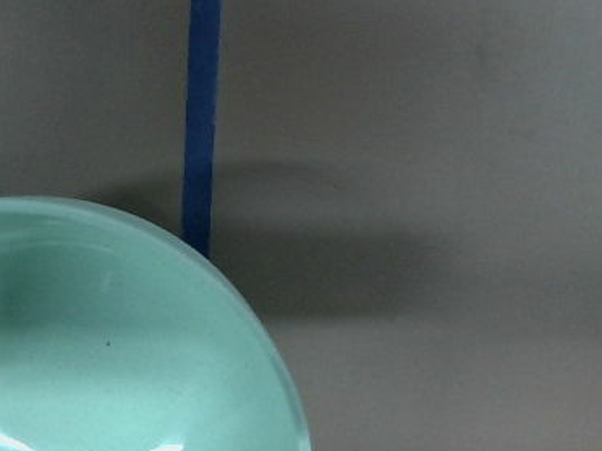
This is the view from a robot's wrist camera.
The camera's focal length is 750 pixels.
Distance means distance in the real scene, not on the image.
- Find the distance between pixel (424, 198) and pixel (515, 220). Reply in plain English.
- Straight line: 0.032 metres.
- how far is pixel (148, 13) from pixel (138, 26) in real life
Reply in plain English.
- About 0.005 metres, straight-line.
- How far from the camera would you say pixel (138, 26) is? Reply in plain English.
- About 0.237 metres.
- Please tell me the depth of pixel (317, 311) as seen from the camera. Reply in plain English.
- Its depth is about 0.267 metres.
